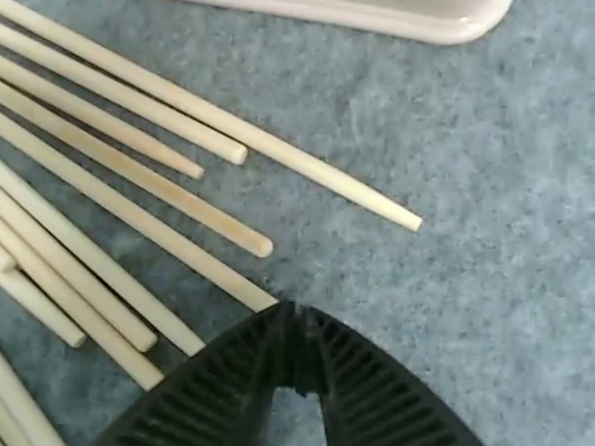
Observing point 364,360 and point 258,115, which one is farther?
point 258,115

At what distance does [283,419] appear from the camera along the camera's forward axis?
0.14m

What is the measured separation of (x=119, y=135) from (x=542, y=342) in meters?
0.12

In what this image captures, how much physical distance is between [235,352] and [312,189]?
0.177 ft

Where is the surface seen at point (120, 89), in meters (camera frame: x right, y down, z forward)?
(-0.050, -0.038, 0.154)

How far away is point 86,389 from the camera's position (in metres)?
0.14

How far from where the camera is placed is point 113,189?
151mm

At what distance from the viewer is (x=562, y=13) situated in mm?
142

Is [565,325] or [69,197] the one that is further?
[69,197]

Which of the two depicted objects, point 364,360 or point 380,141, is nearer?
point 364,360

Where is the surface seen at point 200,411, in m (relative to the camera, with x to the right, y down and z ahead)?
(-0.016, 0.032, 0.091)

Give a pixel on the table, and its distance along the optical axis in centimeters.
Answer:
(531, 241), 13.3 centimeters

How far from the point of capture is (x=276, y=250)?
14.3 cm

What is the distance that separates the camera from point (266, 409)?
0.10 meters

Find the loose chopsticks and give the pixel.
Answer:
[89,182]

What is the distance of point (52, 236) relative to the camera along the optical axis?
0.15m

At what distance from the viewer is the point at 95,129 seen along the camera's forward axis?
15.6 centimetres

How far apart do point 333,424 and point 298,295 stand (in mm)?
53

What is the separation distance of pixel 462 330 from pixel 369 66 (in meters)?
0.08
